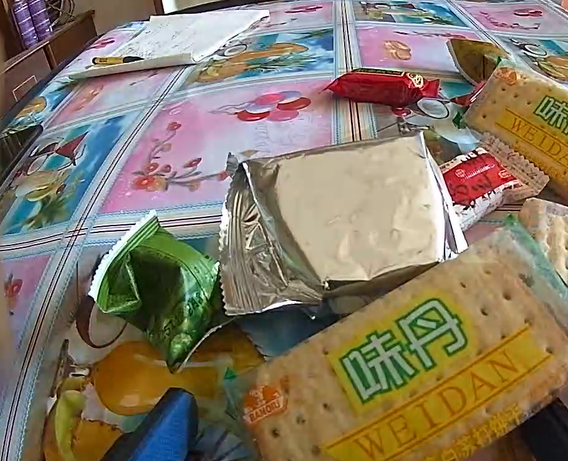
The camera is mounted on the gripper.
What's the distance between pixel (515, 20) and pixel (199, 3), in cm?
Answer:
130.7 centimeters
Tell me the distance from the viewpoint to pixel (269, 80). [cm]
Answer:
27.3 centimeters
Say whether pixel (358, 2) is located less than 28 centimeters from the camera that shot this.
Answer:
no
